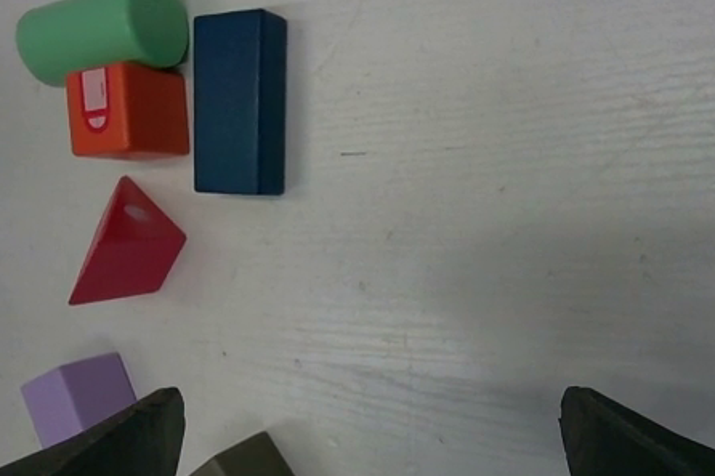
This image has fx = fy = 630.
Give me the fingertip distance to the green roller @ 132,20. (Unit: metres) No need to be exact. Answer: Approximately 0.15 metres
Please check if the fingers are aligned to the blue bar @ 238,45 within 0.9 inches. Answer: No
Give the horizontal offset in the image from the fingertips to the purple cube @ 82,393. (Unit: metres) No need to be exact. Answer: 0.12 metres left
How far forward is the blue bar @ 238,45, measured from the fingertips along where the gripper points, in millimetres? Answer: Approximately 113 millimetres
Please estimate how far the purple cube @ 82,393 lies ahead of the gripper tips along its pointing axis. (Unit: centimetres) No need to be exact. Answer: Approximately 5 centimetres
